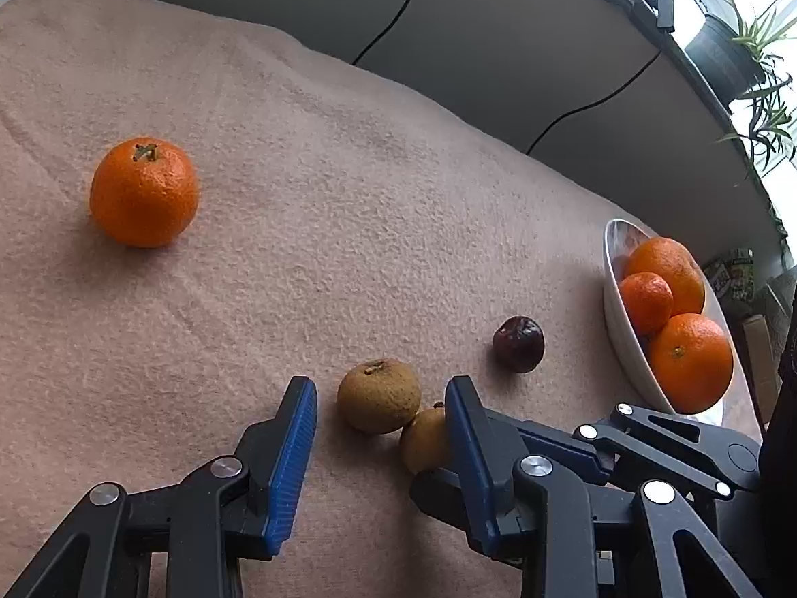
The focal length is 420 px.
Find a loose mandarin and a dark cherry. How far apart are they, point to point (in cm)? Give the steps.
Loose mandarin: pixel (144, 191), depth: about 10.6 cm
Dark cherry: pixel (518, 344), depth: about 17.0 cm
Offset in the image plane: about 13.8 cm
Depth offset = 17.0 - 10.6 = 6.4 cm
Distance = sqrt(offset in the image plane^2 + depth offset^2) = sqrt(13.8^2 + 6.4^2) = 15.2 cm
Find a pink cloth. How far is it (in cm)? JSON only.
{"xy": [48, 338], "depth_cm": 9.1}
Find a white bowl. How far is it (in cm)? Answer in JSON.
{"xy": [614, 304], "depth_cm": 21.4}
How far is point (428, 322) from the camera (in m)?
0.17
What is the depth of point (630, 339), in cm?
19.8
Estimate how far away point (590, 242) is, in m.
0.30
